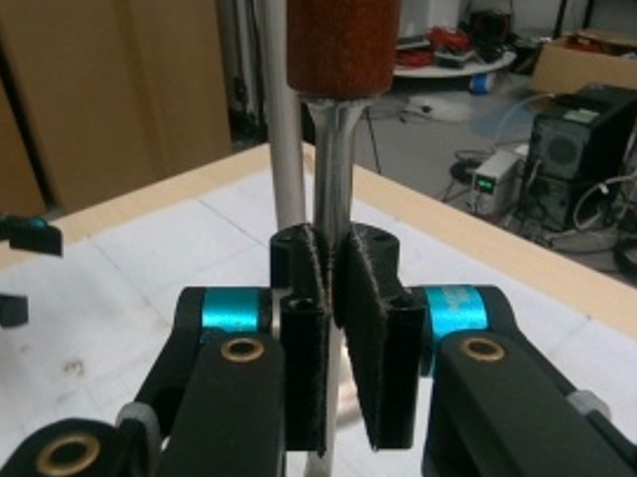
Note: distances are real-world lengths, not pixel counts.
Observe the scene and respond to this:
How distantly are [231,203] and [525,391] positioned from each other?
53.6 cm

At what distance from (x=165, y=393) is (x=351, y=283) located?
1.69 inches

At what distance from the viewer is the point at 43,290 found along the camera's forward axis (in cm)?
45.1

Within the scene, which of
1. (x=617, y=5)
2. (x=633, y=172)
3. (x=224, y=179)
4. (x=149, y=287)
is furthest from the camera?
(x=617, y=5)

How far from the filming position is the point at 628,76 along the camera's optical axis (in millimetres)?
2211

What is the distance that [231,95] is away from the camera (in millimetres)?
2533

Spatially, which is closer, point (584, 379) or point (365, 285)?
point (365, 285)

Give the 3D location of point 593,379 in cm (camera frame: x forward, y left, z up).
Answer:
(36.0, -18.6, -9.6)

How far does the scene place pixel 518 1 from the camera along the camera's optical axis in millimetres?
3094

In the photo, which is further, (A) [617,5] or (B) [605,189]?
(A) [617,5]

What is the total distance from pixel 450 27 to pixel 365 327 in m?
3.27

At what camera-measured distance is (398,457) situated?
31.1cm

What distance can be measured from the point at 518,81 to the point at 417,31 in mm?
645

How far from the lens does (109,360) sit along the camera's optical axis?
1.241ft

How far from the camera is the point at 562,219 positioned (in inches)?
65.20

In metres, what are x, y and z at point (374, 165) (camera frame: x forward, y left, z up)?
(2.204, -0.233, 0.308)

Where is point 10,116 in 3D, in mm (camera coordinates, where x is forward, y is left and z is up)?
(1796, 1135, 452)

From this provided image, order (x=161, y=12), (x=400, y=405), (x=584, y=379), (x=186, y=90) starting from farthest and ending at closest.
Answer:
(x=186, y=90) > (x=161, y=12) > (x=584, y=379) > (x=400, y=405)

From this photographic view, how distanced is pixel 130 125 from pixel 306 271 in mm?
2149

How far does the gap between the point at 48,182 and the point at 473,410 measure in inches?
89.39

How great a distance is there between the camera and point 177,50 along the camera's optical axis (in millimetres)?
2050

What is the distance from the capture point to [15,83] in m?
1.73
